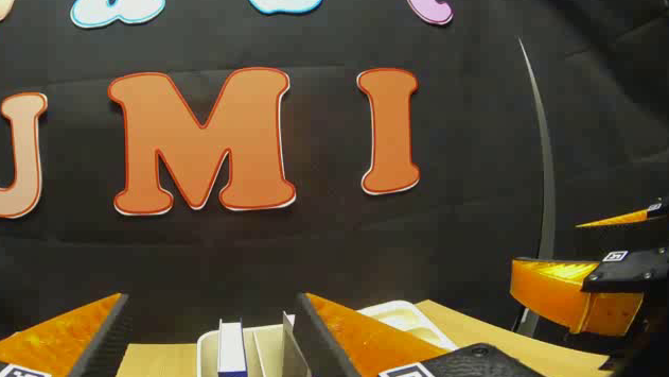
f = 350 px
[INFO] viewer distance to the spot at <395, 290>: 93.5 cm
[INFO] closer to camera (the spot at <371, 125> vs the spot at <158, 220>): the spot at <158, 220>
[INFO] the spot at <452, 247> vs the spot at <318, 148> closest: the spot at <318, 148>
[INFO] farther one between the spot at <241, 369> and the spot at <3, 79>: the spot at <3, 79>
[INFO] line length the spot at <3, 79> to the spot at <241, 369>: 85.0 cm
